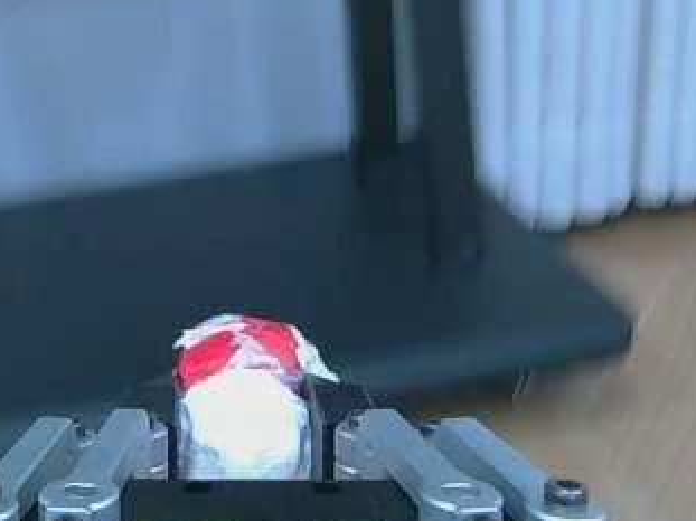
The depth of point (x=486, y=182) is 35.9 in.
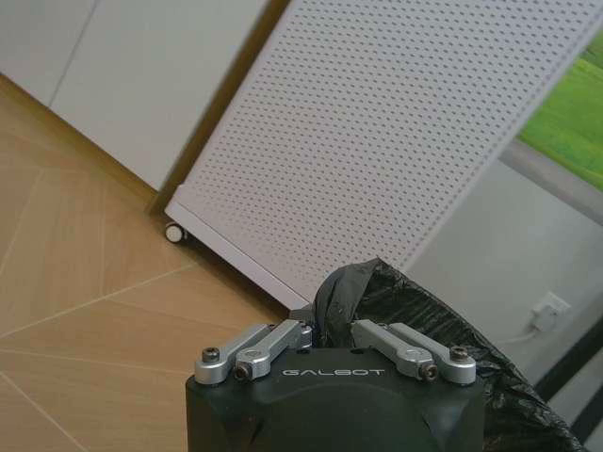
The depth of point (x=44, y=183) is 32.4 in.
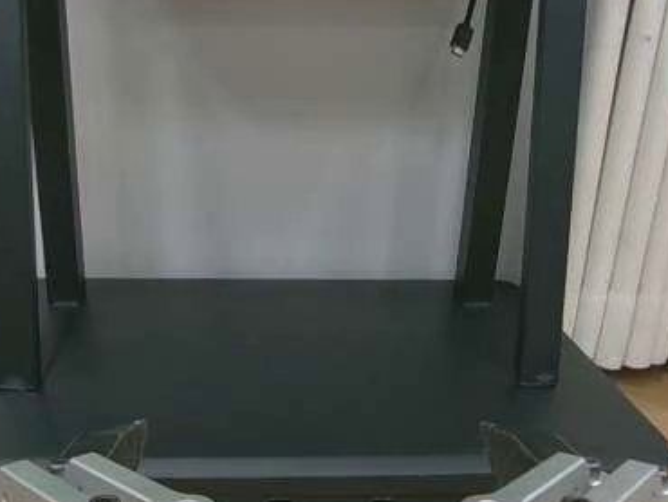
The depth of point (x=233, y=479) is 23.2 in.
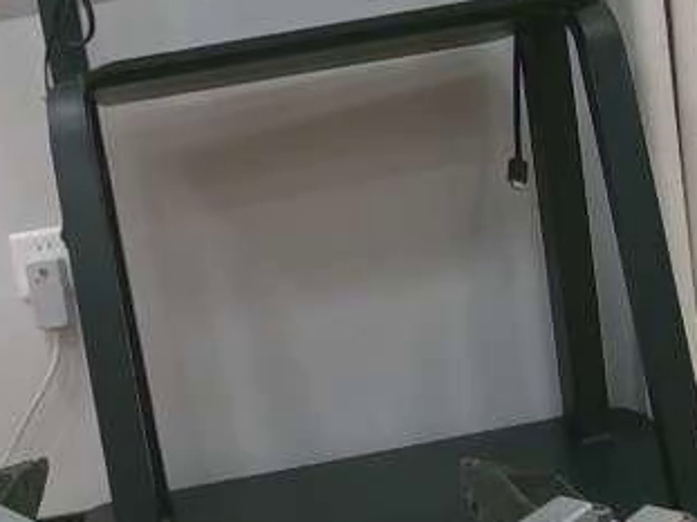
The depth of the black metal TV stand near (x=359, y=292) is 44.9 in.
